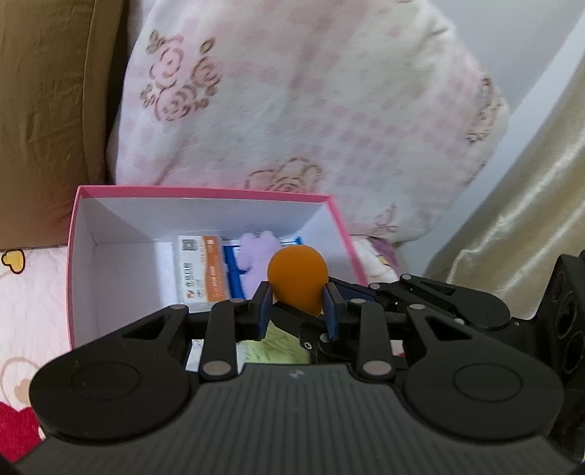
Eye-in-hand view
The additional distance from the camera to the plush toy at (x=256, y=248), beyond the spot at pixel (x=227, y=94), is 113 mm.
The depth of the carton at (x=199, y=270) is 281 mm.
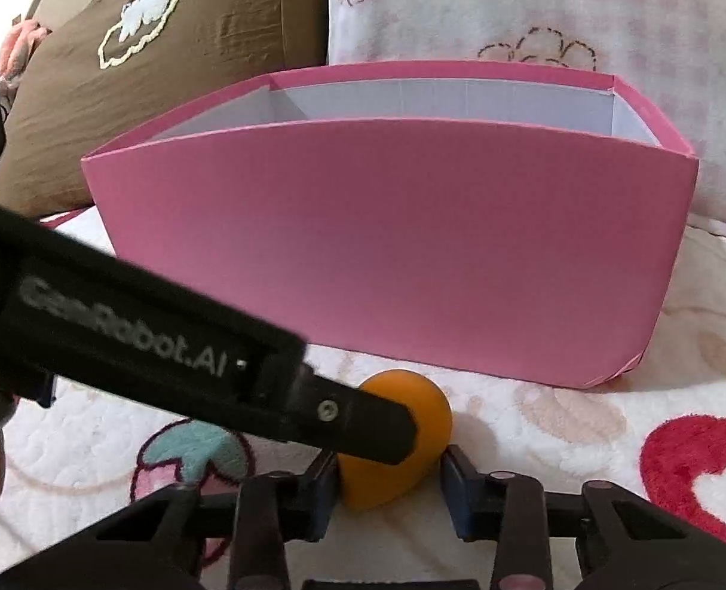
The additional distance from the camera to the pink patterned pillow at (x=572, y=21), beyond the spot at pixel (x=293, y=266), is 69 mm.
The depth of the brown pillow at (x=154, y=63) is 384 mm.
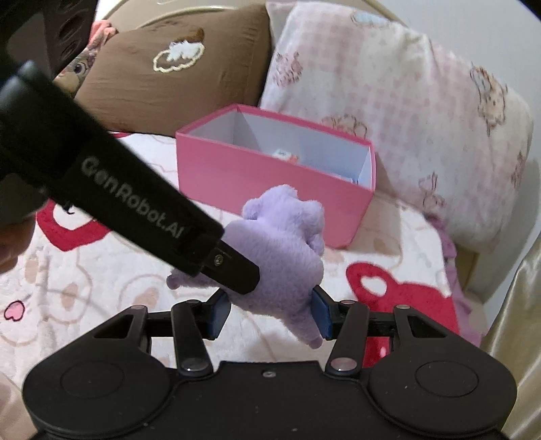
The additional distance from the camera to the box at (x=270, y=176), beyond the plush at (x=284, y=257), is 186 mm.
The depth of the spot at pixel (x=402, y=155) is 427 mm.
